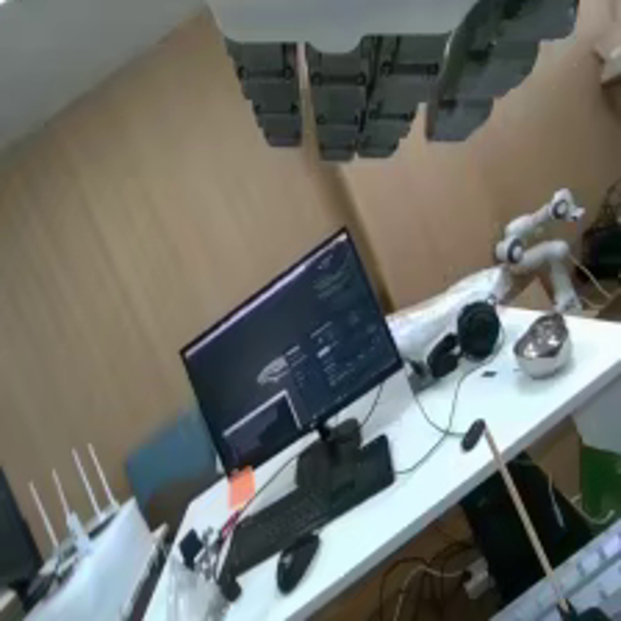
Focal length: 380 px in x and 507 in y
> If you rotated this photo by 180 degrees, would the monitor at 317,336 be the lower of the two, compared with the mouse at 295,561?
A: yes
B: no
A
> Scanning upward from the bottom edge of the image, which of the mouse at 295,561 or the monitor at 317,336 do you hit last?
A: the monitor
B: the mouse
A
